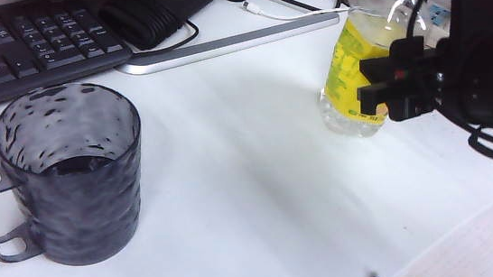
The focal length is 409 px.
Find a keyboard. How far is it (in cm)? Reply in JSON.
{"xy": [17, 40], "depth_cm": 39.1}
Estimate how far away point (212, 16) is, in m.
0.529
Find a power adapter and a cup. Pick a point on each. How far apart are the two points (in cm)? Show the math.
Power adapter: at (155, 1), depth ≈ 46.3 cm
Cup: at (71, 176), depth ≈ 21.0 cm
Gap across the image ≈ 17.1 cm
Depth gap = 46.3 - 21.0 = 25.3 cm
Straight-line distance = √(gap across the image² + depth gap²) = √(17.1² + 25.3²) = 30.5 cm
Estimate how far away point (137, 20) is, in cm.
43.9
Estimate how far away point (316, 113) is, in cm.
42.9
